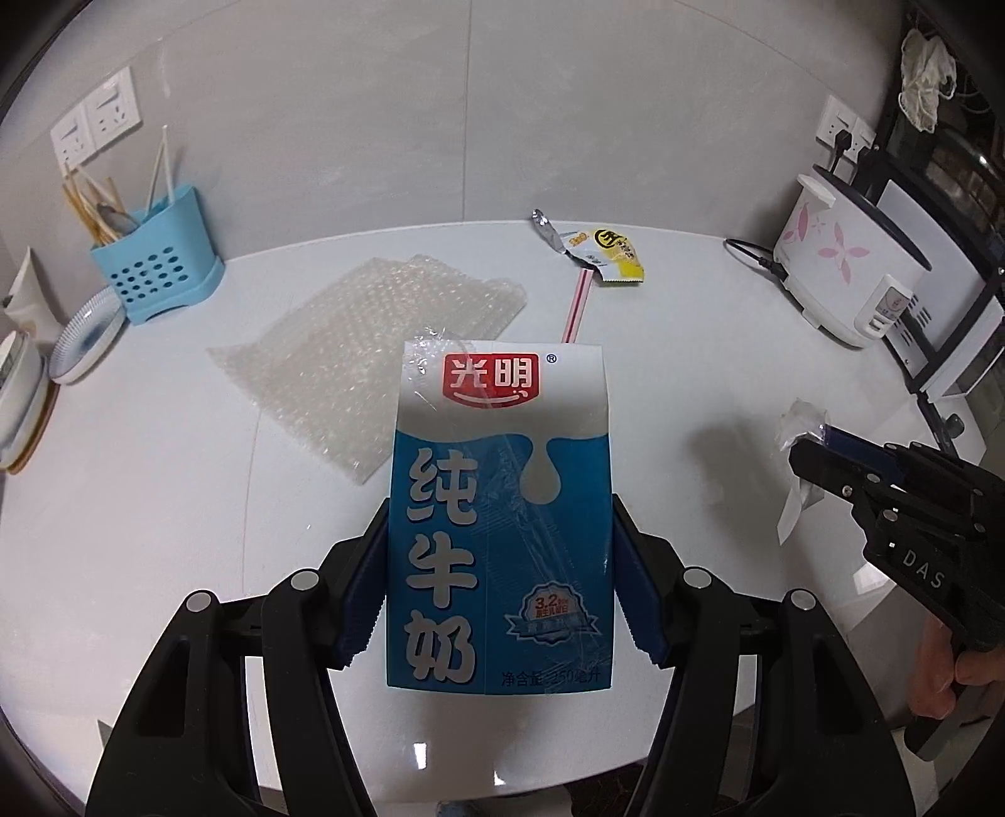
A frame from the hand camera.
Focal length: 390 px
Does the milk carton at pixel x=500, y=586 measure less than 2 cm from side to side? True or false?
False
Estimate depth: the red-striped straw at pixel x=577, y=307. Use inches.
Maybe 14.3 in.
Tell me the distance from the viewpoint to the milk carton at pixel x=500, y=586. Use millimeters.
It's 94 mm away.
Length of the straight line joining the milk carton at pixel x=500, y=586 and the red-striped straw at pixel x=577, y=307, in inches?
Straight line: 12.5 in.
